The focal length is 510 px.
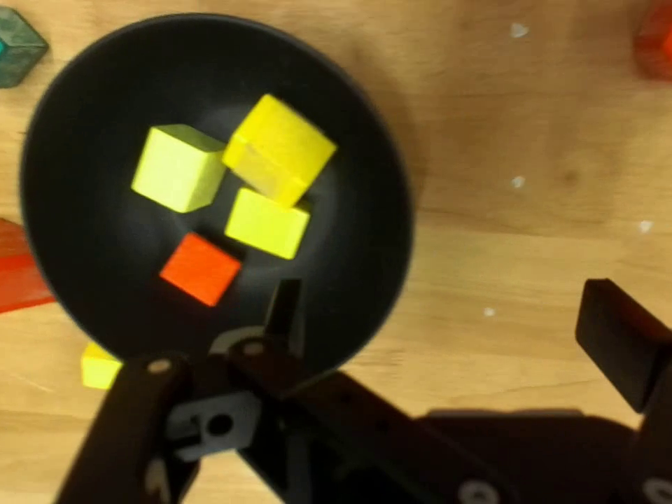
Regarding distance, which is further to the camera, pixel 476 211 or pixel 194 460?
pixel 476 211

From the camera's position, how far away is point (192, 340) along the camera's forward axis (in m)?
0.274

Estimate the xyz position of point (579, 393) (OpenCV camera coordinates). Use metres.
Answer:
(0.149, 0.087, 0.309)

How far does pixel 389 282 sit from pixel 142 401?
148 mm

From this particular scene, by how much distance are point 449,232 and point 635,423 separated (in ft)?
0.573

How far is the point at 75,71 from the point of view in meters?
0.203

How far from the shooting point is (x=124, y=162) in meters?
0.262

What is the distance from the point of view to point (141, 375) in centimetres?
10.3

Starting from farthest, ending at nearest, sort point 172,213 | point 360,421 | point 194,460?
1. point 172,213
2. point 194,460
3. point 360,421

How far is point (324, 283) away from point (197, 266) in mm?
68

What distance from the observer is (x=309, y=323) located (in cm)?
27.4

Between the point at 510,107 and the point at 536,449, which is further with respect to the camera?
the point at 510,107

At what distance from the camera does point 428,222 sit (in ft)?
0.912

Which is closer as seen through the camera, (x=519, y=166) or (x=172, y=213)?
(x=519, y=166)

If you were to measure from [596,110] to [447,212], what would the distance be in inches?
3.43

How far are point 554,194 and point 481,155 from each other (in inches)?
1.76

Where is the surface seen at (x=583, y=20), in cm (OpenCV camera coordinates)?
(11.4, -10.7, 23.3)

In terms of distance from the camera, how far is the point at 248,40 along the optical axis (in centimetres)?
20.2

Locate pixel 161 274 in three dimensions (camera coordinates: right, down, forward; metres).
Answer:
(-0.093, 0.012, 0.278)

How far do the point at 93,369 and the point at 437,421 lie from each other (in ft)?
0.916

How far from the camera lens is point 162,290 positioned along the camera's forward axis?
28.3 centimetres

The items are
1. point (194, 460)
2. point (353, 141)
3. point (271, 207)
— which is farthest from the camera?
point (271, 207)

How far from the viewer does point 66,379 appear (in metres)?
0.345
